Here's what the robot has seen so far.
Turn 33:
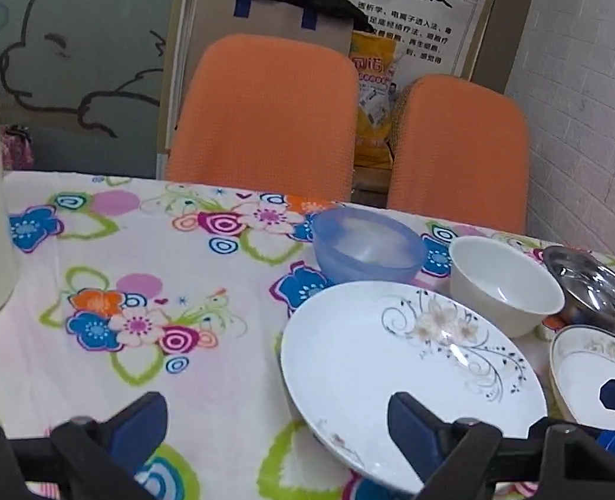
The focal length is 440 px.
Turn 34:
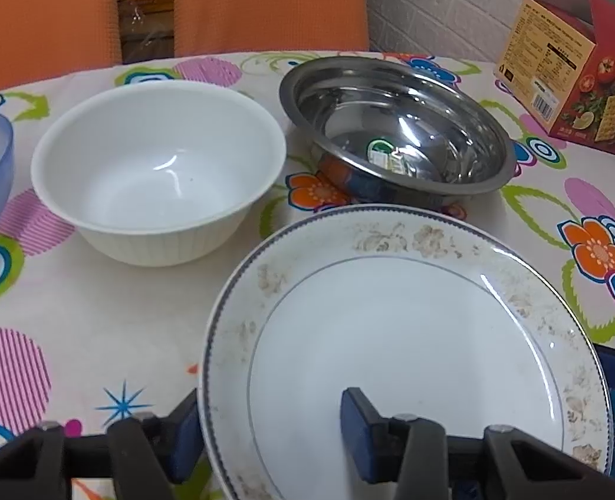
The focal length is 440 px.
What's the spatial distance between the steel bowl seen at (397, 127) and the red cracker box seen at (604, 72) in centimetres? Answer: 24.4 cm
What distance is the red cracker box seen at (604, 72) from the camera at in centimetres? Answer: 32.5 cm
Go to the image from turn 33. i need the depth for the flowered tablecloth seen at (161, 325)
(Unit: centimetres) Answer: 29.0 cm
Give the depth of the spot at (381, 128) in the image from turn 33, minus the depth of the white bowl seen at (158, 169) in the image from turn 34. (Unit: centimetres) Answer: 105.3 cm
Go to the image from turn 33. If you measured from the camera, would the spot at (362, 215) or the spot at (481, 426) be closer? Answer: the spot at (481, 426)
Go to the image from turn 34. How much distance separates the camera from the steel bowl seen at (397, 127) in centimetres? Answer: 28.6 cm
